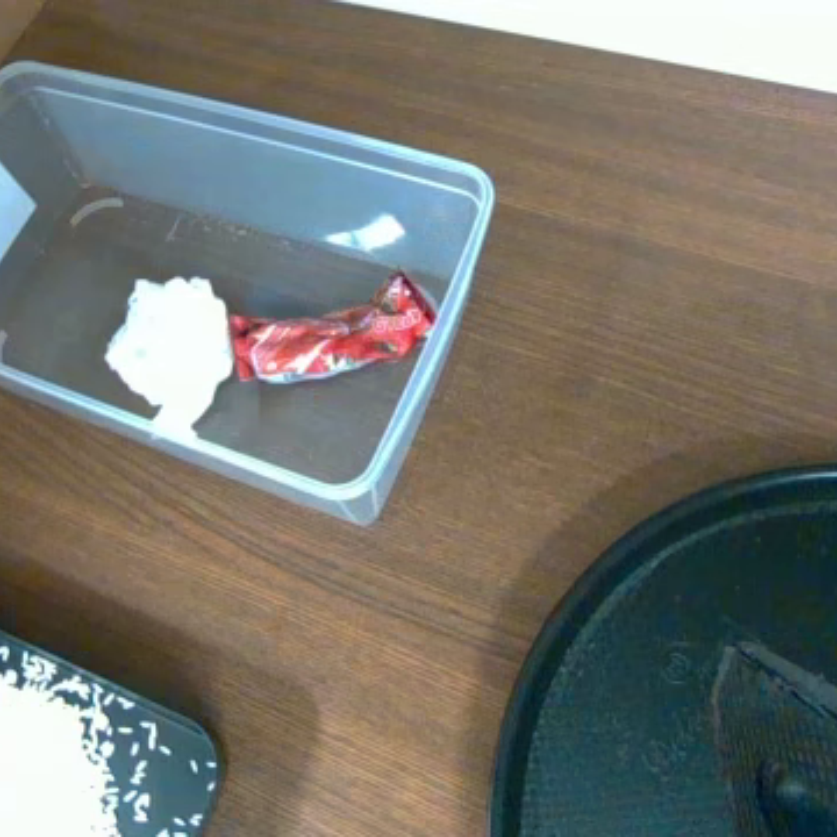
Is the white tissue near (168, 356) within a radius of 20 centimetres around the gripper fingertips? no
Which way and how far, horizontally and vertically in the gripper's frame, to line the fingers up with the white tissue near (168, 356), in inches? Left 4.3 inches, down 3.5 inches.
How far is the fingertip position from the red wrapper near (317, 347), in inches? Approximately 13.5 inches.
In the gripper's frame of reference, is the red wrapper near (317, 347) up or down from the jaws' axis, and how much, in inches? Down 3.1 inches.
